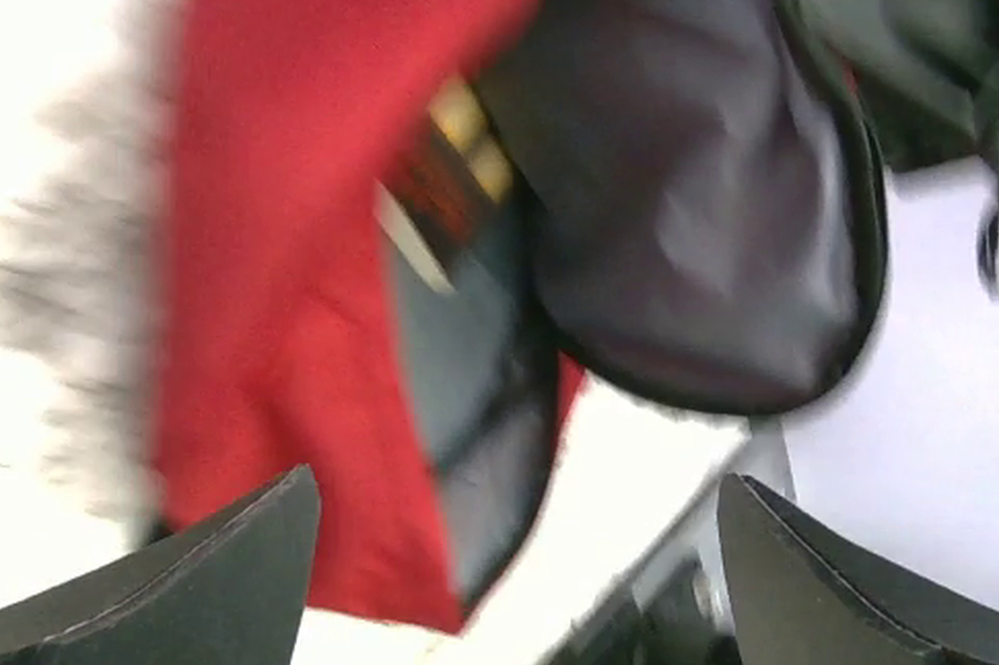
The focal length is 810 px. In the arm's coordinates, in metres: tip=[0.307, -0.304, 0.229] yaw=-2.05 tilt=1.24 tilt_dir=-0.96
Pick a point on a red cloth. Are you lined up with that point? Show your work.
Red cloth: at (336, 1)
Spot straight below the gripper: (37, 490)
Offset right in the image ≈ 0.044 m
Offset up in the image ≈ 0.166 m
Image right, in the arm's axes = (cos(yaw), sin(yaw)) = (cos(-2.05), sin(-2.05)) = (-0.461, -0.887)
Image up, in the arm's axes = (-sin(yaw), cos(yaw)) = (0.887, -0.461)
Move = offset right × image right + offset up × image up = 0.044 × (-0.461, -0.887) + 0.166 × (0.887, -0.461) = (0.127, -0.116) m
Goal = tip + move = (0.307, -0.304) + (0.127, -0.116) = (0.434, -0.420) m
Distance to move = √(0.127² + (-0.116)²) = 0.172 m
Lined up (within 0.02 m)? 0.172 ≥ 0.02, so no
